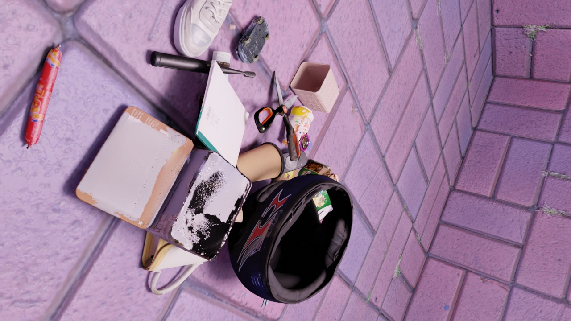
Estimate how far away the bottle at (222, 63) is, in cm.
83.6
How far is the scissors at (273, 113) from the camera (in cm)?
97.4
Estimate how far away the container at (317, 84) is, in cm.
109.2
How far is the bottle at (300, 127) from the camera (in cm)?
107.3
